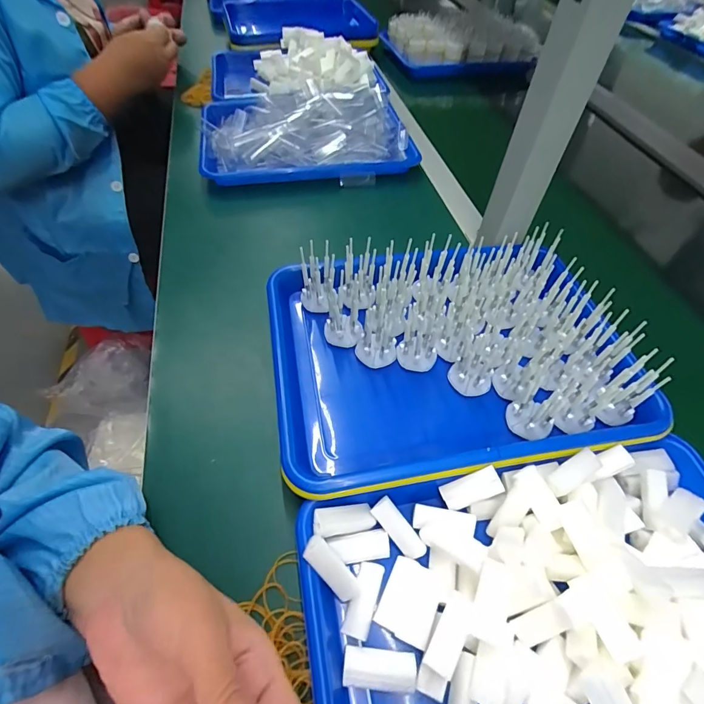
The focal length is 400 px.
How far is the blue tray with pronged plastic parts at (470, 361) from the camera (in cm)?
37.6
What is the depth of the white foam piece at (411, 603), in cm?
27.7
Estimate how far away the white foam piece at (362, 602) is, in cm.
27.6
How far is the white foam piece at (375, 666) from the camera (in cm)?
25.6
